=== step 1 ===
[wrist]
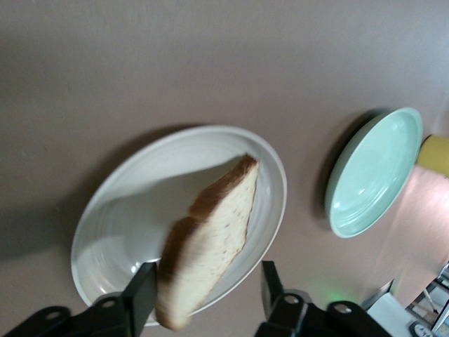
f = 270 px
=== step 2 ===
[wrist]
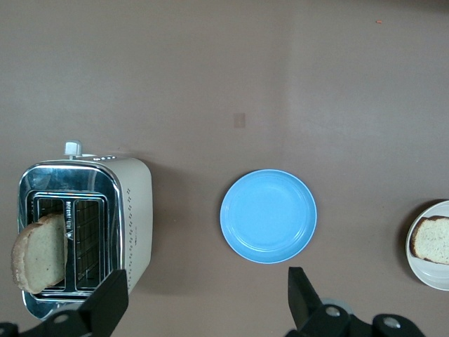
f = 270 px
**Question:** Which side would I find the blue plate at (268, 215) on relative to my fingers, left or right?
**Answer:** right

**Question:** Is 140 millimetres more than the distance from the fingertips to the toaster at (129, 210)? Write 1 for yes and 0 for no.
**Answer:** 0

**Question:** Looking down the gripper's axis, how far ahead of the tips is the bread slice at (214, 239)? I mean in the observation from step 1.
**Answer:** 8 millimetres

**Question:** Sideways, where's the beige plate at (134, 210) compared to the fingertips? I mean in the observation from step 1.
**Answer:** 62 millimetres to the left

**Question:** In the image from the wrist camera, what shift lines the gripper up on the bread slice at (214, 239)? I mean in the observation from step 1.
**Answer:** 3 millimetres to the right, then 19 millimetres up

